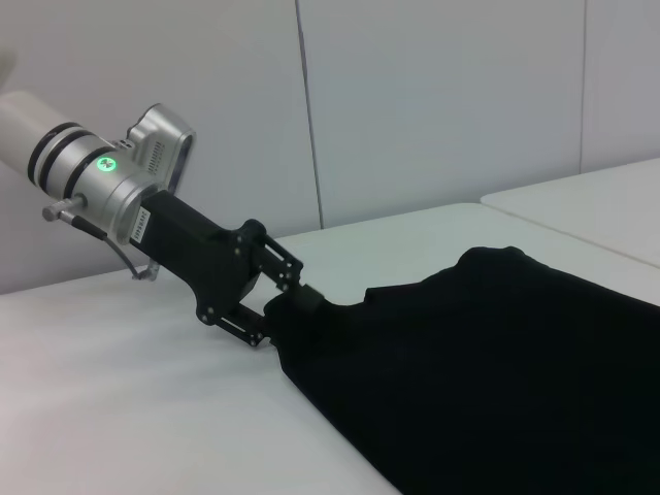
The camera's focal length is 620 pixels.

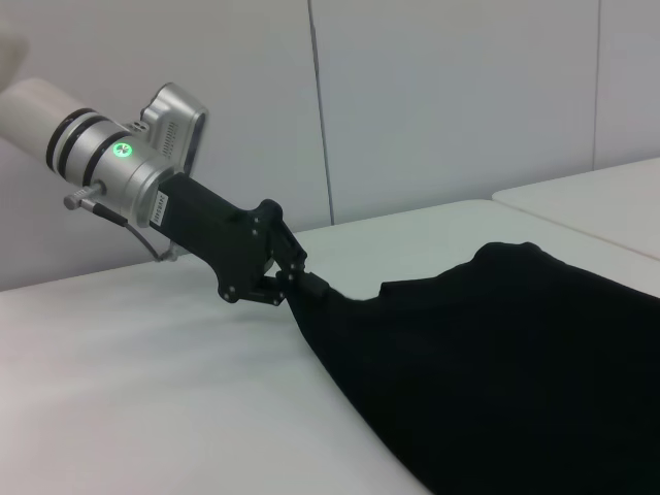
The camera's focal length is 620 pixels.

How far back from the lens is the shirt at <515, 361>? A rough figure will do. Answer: 16 inches
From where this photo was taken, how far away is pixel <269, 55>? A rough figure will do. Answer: 28 inches
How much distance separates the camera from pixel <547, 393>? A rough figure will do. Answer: 15 inches
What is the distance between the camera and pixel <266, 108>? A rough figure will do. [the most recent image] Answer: 28 inches
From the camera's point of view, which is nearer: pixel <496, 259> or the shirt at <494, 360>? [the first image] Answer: the shirt at <494, 360>
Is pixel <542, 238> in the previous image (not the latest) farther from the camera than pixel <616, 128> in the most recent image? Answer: nope
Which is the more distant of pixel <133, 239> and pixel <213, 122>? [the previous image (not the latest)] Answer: pixel <213, 122>
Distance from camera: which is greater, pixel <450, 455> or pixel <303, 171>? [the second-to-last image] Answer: pixel <303, 171>
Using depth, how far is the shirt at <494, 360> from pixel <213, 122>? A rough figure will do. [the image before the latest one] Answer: 17 inches
